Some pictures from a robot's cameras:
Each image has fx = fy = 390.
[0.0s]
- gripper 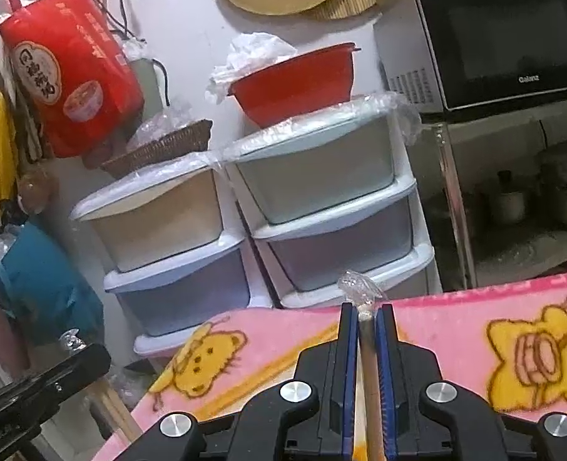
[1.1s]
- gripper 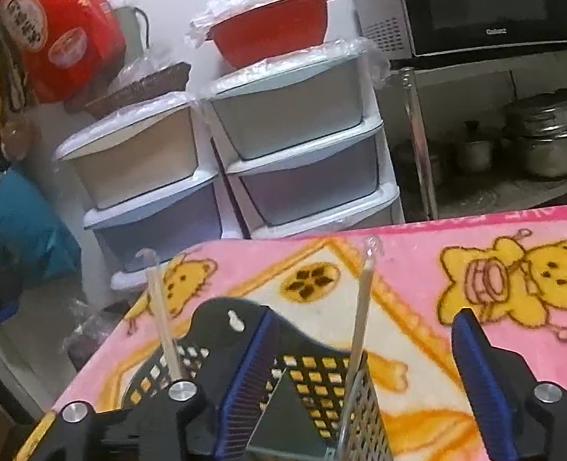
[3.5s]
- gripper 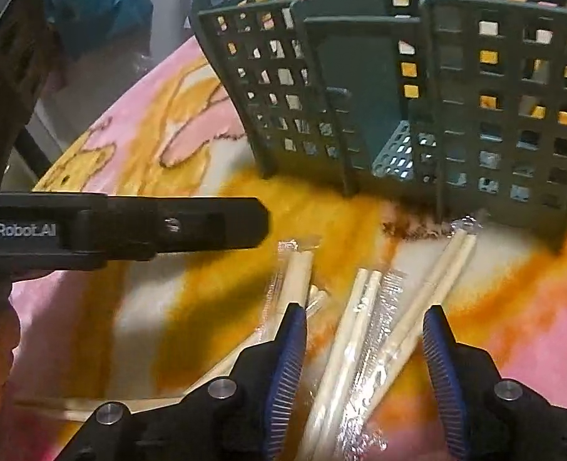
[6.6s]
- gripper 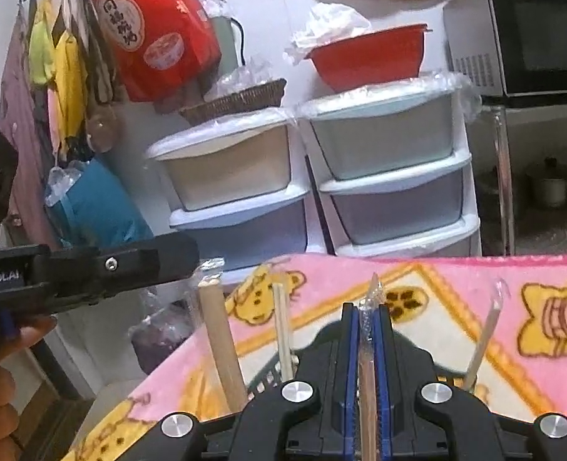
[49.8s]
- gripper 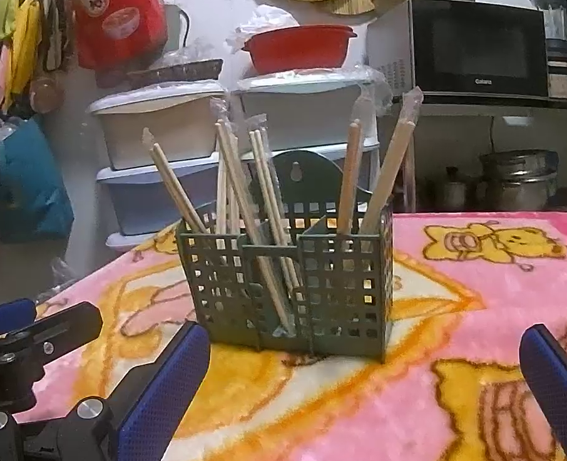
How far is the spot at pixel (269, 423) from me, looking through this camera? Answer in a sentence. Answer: The distance between the lens and the spot at pixel (269, 423) is 9.3 in.
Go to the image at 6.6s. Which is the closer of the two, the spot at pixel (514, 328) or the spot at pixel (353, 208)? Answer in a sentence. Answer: Of the spot at pixel (514, 328) and the spot at pixel (353, 208), the shallower in depth is the spot at pixel (514, 328).
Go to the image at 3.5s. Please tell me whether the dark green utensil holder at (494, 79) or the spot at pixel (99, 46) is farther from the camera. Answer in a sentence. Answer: Comparing the dark green utensil holder at (494, 79) with the spot at pixel (99, 46), the object at greater depth is the spot at pixel (99, 46).
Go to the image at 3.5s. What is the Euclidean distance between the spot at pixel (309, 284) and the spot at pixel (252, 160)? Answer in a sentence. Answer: The spot at pixel (309, 284) and the spot at pixel (252, 160) sit about 4.2 in from each other.
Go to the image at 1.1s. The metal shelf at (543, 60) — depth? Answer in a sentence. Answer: From where the picture was taken, the metal shelf at (543, 60) is about 25.8 in away.
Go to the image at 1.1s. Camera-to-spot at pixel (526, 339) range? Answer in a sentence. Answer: Measured from the camera, the spot at pixel (526, 339) is 11.9 in away.
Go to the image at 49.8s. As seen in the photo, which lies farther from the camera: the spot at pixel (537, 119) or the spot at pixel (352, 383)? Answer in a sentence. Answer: Depth comparison of the spot at pixel (537, 119) and the spot at pixel (352, 383): the farther is the spot at pixel (537, 119).
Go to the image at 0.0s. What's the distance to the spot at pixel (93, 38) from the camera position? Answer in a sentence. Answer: In camera coordinates, the spot at pixel (93, 38) has a depth of 29.5 in.
